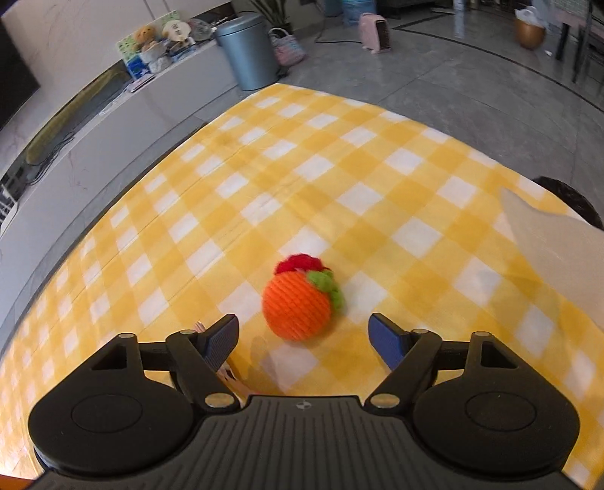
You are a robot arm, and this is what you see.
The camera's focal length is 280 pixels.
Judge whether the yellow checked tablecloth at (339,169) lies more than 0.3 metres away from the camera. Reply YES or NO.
NO
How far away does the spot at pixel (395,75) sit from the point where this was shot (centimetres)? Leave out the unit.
109.4
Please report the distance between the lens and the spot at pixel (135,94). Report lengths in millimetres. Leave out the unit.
1032
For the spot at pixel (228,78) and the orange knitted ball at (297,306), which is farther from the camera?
spot at pixel (228,78)
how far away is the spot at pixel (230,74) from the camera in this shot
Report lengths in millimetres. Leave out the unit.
1306
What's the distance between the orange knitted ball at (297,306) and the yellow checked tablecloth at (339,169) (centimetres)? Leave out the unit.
13.8
